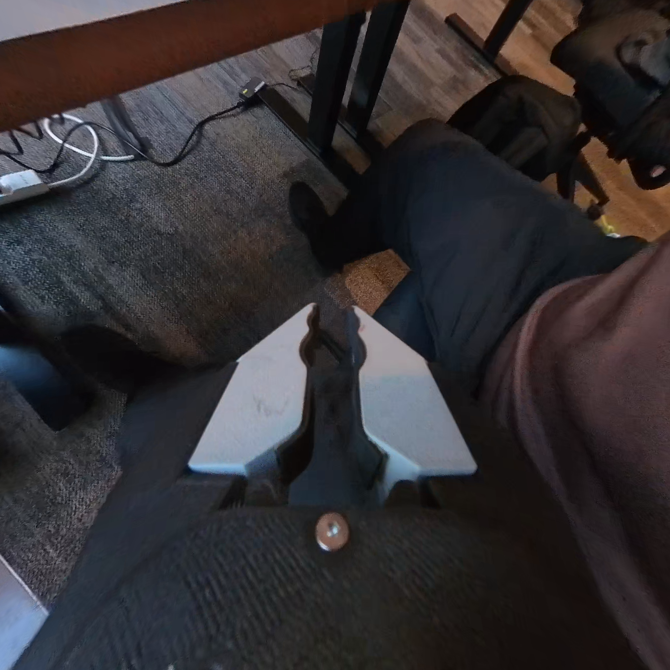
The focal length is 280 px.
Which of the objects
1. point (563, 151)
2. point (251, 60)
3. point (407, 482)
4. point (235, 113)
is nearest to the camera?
point (407, 482)

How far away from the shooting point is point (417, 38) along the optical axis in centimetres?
136.0

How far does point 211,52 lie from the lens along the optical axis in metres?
0.180

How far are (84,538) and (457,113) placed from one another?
4.476 feet

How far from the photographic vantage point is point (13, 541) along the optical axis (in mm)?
558

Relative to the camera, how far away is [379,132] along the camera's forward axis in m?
1.130

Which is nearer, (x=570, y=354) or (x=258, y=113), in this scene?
(x=570, y=354)

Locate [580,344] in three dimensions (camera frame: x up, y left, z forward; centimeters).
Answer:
(-0.6, -16.0, 18.3)

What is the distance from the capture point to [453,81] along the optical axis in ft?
4.396

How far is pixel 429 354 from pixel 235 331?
58.3cm

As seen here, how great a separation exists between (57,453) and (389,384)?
2.790 ft

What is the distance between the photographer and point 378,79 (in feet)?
2.956

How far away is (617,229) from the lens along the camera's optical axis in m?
1.323

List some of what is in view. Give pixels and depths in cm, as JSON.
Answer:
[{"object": "carpet", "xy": [145, 253], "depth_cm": 77.5}]

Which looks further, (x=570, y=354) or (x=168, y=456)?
(x=570, y=354)

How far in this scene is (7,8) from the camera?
12.5cm

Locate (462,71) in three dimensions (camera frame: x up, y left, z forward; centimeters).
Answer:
(129.6, -62.7, 138.1)

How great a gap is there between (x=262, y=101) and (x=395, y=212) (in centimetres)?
98.6
